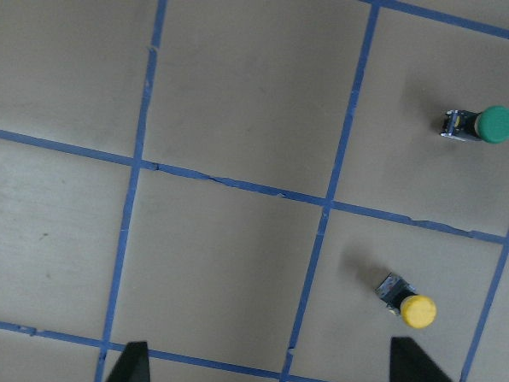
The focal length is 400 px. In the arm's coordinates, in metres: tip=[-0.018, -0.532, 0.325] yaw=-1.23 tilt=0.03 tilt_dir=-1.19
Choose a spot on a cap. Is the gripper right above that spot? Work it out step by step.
Cap: at (418, 308)
Where the gripper would land: (242, 225)
Gap right in the image ≈ 0.190 m
Gap up in the image ≈ -0.084 m
Image right, in the arm's axes = (cos(yaw), sin(yaw)) = (cos(-1.23), sin(-1.23)) = (0.334, -0.942)
Image up, in the arm's axes = (-sin(yaw), cos(yaw)) = (0.942, 0.334)
Move = gap right · image right + gap up · image up = 0.190 · (0.334, -0.942) + (-0.084) · (0.942, 0.334) = (-0.016, -0.207) m
Target = tip + move = (-0.018, -0.532) + (-0.016, -0.207) = (-0.034, -0.739) m
Length of the move = √((-0.016)² + (-0.207)²) = 0.208 m
Lined up (within 0.02 m)? 0.208 ≥ 0.02, so no
